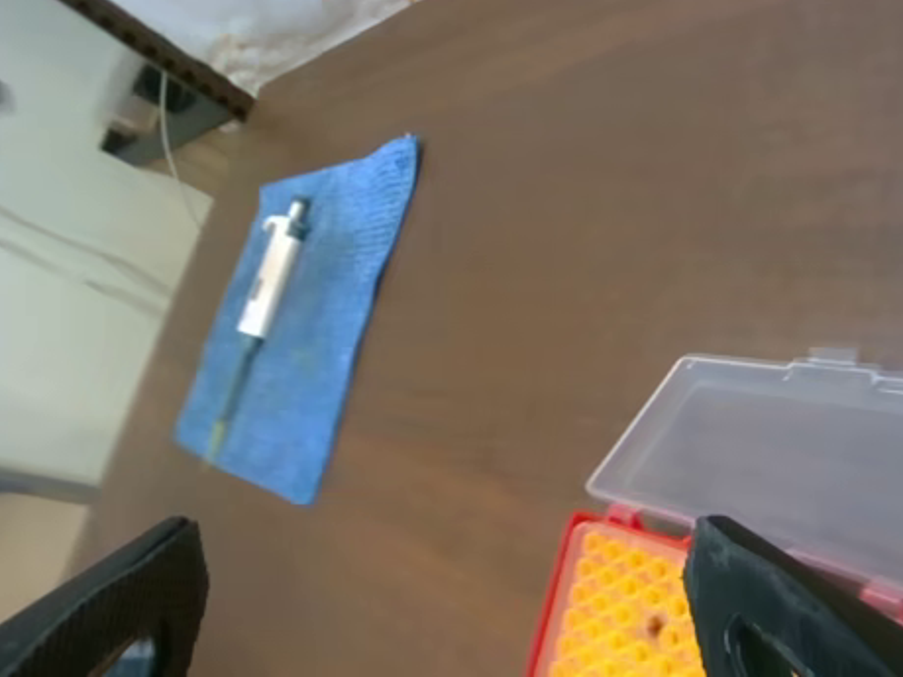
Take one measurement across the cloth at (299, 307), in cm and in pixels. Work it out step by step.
Real size ≈ 30.5 cm
Endpoints: (239, 476), (352, 162)
Size in the image = √((352 - 239)² + (476 - 162)²) = 334 px
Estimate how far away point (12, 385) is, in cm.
141.6
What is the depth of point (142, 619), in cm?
7.7
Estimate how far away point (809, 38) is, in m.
0.307
